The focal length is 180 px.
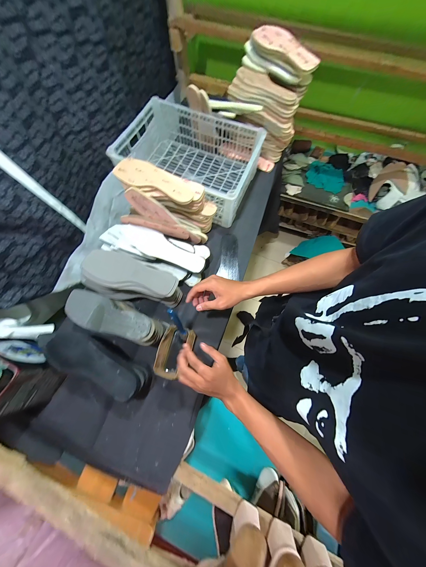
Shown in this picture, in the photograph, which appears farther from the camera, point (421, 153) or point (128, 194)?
point (421, 153)

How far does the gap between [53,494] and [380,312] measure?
549mm

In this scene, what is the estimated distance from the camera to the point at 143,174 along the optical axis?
50.4cm

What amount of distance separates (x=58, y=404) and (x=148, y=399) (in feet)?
0.752

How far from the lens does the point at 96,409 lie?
485 mm

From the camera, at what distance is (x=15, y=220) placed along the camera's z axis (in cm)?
46.3

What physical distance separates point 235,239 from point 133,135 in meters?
0.497

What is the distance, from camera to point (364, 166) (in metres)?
0.996

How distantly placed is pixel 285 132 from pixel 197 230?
45.7cm

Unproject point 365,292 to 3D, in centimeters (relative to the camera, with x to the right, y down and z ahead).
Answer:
(19.9, 1.1, 23.4)

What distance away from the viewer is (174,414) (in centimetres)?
47.3

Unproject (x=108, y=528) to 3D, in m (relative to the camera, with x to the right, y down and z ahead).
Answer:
(-0.163, 0.384, 0.280)

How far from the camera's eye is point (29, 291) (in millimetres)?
543

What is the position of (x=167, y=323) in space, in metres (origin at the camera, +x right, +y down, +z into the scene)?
(-0.134, 0.119, 0.534)

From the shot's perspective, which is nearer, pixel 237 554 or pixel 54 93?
pixel 237 554

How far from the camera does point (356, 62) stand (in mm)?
636

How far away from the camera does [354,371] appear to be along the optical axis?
0.726ft

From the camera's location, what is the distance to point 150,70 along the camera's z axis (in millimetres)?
836

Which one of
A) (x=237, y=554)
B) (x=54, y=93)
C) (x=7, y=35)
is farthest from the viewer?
(x=54, y=93)

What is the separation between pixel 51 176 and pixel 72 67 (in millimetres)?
306

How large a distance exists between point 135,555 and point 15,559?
0.619m

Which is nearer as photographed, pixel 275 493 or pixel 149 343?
pixel 149 343

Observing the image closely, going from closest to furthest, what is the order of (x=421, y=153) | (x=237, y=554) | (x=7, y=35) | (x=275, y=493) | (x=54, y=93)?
(x=237, y=554) → (x=7, y=35) → (x=54, y=93) → (x=275, y=493) → (x=421, y=153)
